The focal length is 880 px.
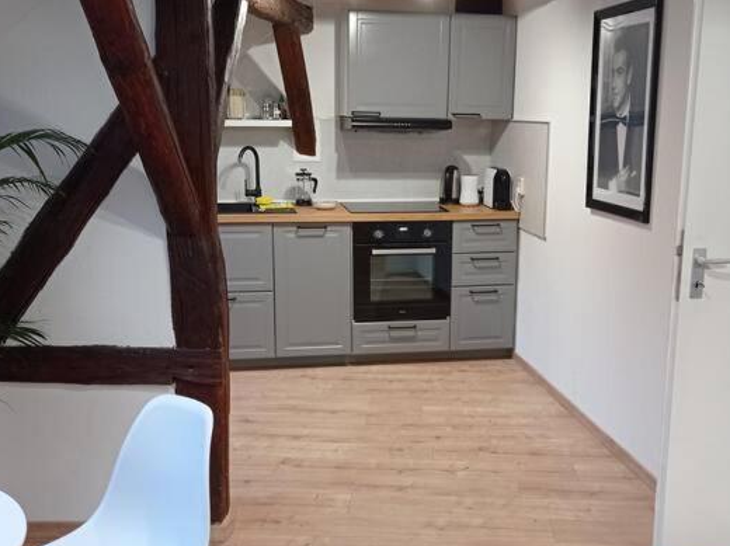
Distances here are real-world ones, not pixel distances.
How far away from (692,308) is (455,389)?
2.35m

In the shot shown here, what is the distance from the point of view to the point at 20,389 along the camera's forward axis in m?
3.24

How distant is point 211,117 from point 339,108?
9.57ft

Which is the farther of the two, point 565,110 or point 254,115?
point 254,115

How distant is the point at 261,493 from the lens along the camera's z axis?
3688 millimetres

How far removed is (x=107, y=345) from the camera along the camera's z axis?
3.21 meters

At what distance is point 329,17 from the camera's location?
5840 millimetres

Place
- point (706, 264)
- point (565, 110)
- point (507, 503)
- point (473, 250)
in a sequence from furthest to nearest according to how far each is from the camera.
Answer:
1. point (473, 250)
2. point (565, 110)
3. point (507, 503)
4. point (706, 264)

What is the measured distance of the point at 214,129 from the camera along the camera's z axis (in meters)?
3.04

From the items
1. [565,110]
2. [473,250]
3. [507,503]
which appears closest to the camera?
[507,503]

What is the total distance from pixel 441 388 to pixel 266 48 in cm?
247

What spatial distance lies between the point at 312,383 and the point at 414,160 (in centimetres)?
179

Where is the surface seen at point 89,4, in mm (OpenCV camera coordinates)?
(-709, -688, 2349)

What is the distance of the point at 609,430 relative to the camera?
163 inches

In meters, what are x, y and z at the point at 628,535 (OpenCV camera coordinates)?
(1.00, 1.00, 3.26)

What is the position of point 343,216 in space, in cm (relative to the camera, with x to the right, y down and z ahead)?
(-13, -34, 540)

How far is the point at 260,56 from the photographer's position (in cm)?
581

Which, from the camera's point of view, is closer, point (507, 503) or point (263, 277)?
point (507, 503)

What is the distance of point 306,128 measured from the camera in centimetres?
565

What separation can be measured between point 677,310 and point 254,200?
3407 mm

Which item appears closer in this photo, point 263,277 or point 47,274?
point 47,274

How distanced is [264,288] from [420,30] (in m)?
1.85

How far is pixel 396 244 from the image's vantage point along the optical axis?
18.0 feet
